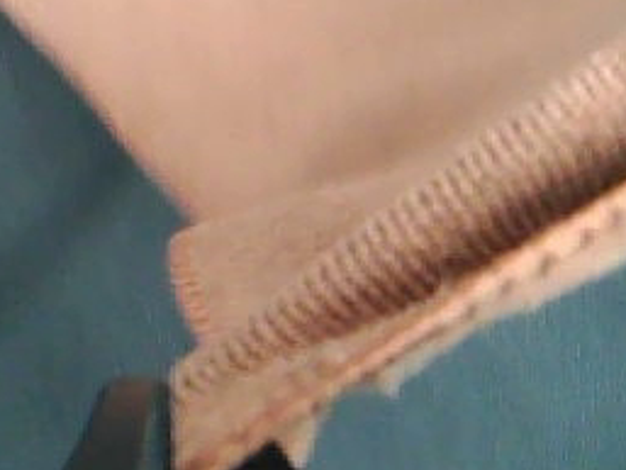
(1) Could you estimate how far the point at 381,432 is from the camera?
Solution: Its depth is about 17.5 inches.
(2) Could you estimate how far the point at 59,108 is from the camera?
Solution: Its depth is about 17.4 inches.
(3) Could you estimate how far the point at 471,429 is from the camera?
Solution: Its depth is about 17.7 inches.
